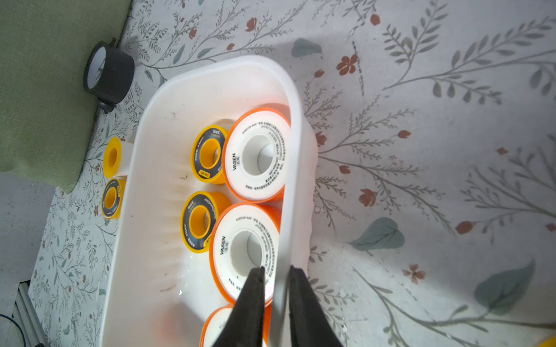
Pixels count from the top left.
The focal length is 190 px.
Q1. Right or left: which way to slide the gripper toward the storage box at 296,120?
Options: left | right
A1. right

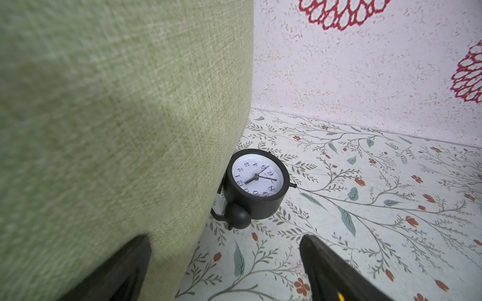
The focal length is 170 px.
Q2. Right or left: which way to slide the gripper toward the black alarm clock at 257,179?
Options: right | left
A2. right

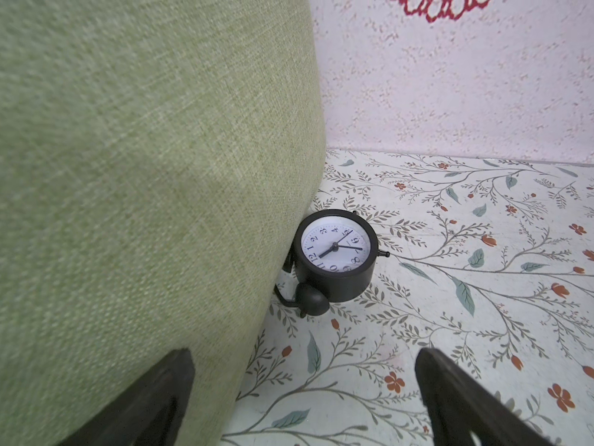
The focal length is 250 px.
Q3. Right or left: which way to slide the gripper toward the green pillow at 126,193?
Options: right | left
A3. left

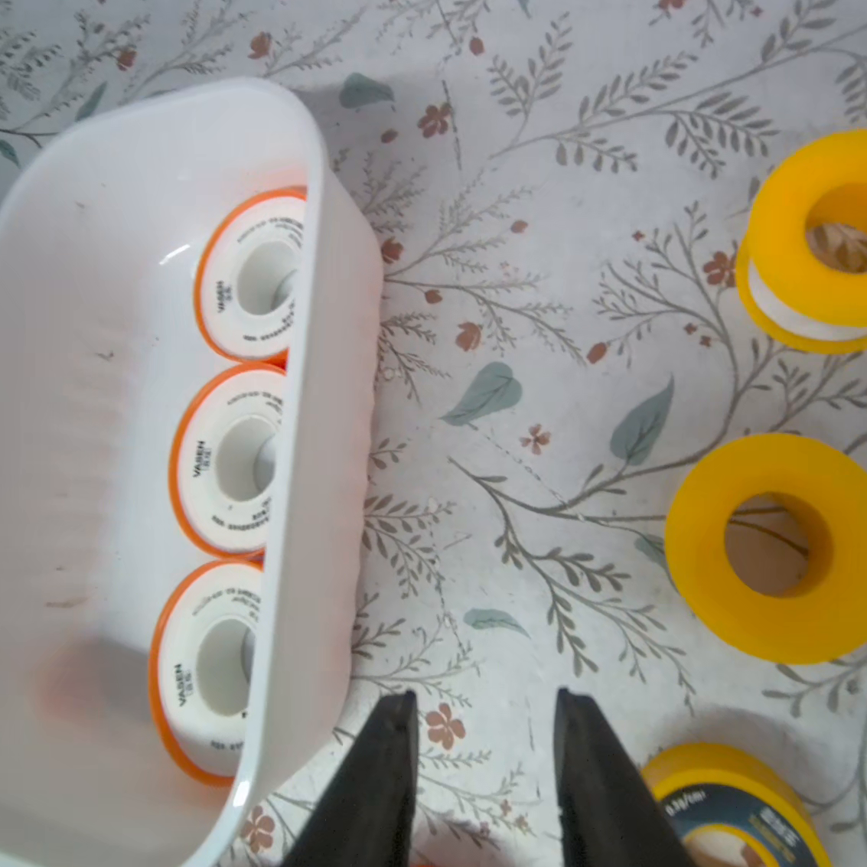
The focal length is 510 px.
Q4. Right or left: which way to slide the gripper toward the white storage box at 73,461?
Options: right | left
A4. left

